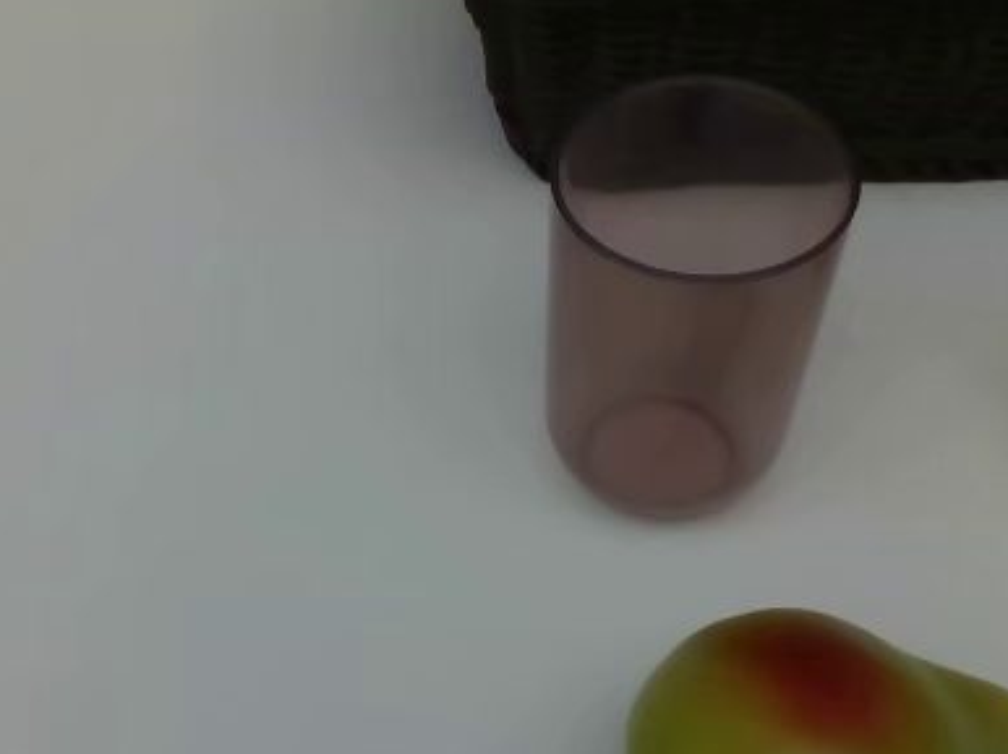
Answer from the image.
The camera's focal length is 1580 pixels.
On which side should I place a label so it stays clear of the cup, left or right?
Answer:
left
Bucketing x into two bins where bin 0 is the right half, which does the cup fall in, column 1 or column 0?
Answer:
column 0
